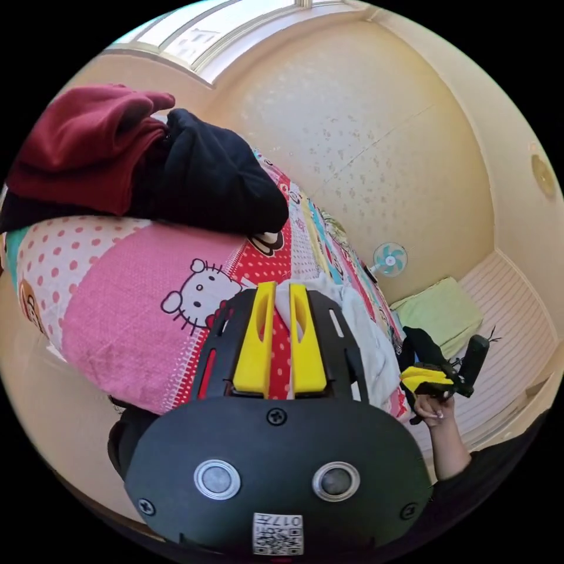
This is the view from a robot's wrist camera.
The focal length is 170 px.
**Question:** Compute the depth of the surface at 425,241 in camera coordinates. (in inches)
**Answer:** 60.8

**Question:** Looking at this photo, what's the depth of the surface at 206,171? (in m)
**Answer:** 0.170

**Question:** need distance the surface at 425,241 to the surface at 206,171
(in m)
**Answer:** 2.325

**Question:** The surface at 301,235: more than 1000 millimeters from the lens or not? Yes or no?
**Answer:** No.

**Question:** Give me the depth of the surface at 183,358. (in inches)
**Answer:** 4.5

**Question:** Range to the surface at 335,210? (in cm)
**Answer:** 150.9

